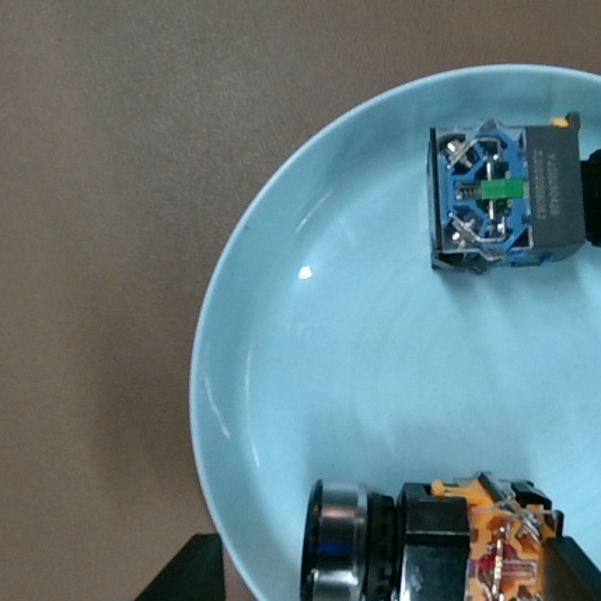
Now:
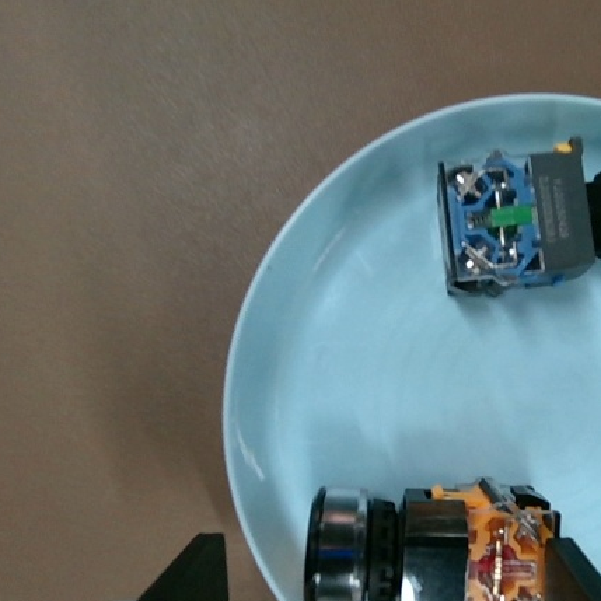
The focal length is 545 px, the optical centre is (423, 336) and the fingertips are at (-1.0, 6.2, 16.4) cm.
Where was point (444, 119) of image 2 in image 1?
[439, 85]
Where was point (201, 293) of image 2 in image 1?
[176, 252]
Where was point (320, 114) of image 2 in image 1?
[309, 71]
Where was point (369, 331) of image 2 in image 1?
[349, 301]
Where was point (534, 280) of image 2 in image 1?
[521, 258]
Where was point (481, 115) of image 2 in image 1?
[477, 83]
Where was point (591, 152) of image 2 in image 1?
[588, 128]
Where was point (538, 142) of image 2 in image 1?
[535, 114]
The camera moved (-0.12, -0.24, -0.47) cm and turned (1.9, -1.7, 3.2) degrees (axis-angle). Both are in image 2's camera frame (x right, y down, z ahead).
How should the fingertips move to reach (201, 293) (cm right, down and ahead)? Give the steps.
Match in image 1: (176, 252)
Lens distortion: small
Without the rotation = (176, 252) rotated by (-1.9, 1.7, -3.2) degrees = (192, 285)
Parallax in x = 192 - 201 = -9 px, too small to triangulate
Depth by eye ~ 16.9 cm
Right of the camera = (x - centre x) * depth / focal length = (201 - 423) * 16.9 / 545 = -6.9 cm
Down from the camera = (y - centre y) * depth / focal length = (293 - 336) * 16.9 / 545 = -1.3 cm
From the fingertips = (right, down, depth) - fingertips = (-6.9, -1.3, 16.9) - (-1.0, 6.2, 16.4) = (-5.9, -7.5, 0.5) cm
Between the fingers? no
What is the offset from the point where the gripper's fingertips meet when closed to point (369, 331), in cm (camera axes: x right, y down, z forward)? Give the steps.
Match in image 1: (349, 301)
Lens distortion: small
Without the rotation = (349, 301) rotated by (-1.9, 1.7, -3.2) degrees = (364, 323)
Parallax in y = 323 - 331 = -8 px, too small to triangulate
Depth by eye ~ 16.8 cm
Right of the camera = (x - centre x) * depth / focal length = (369 - 423) * 16.8 / 545 = -1.7 cm
Down from the camera = (y - centre y) * depth / focal length = (331 - 336) * 16.8 / 545 = -0.2 cm
From the fingertips = (right, down, depth) - fingertips = (-1.7, -0.2, 16.8) - (-1.0, 6.2, 16.4) = (-0.7, -6.4, 0.4) cm
Between the fingers? no
